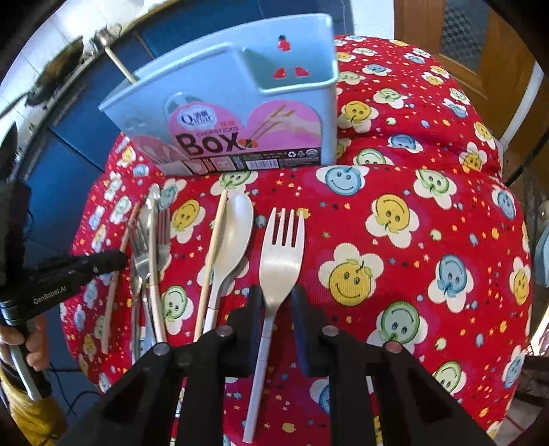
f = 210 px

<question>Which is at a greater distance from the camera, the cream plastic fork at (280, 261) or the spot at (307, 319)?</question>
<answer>My answer is the cream plastic fork at (280, 261).</answer>
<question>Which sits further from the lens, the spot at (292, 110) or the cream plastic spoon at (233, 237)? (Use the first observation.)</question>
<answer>The farther one is the cream plastic spoon at (233, 237).</answer>
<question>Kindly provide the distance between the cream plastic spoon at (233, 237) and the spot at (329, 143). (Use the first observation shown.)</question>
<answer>Just about 9.6 cm.</answer>
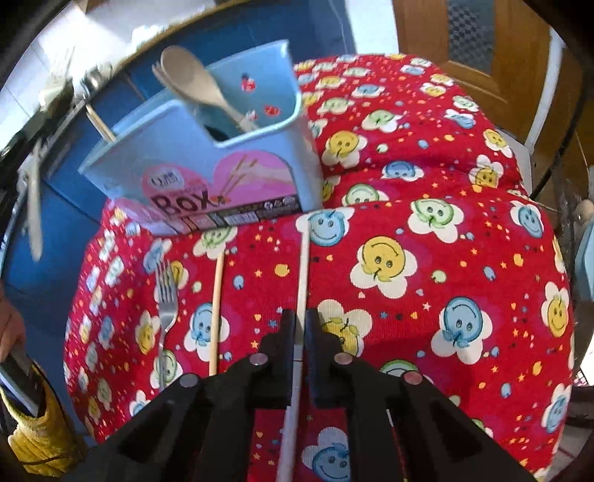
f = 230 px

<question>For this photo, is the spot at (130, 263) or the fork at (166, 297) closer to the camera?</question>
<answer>Looks like the fork at (166, 297).</answer>
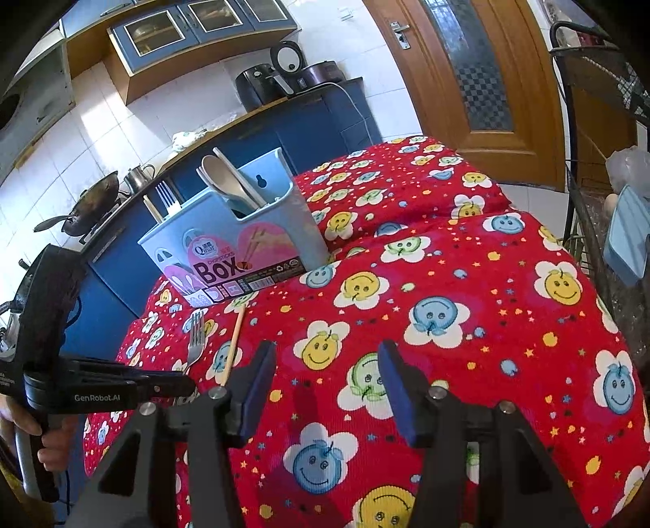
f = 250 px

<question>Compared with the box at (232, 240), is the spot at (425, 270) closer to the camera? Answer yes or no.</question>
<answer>yes</answer>
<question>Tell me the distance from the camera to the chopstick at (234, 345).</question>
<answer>I'd estimate 18.6 cm.</answer>
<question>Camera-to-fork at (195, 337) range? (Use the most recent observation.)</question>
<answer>About 22.6 cm.</answer>
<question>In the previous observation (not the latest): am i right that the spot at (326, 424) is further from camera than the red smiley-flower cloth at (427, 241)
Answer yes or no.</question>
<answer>no</answer>
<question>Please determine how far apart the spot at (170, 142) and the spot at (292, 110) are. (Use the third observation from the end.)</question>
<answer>roughly 10.2 cm</answer>
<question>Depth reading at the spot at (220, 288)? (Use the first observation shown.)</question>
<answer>It's about 13.0 cm away.</answer>
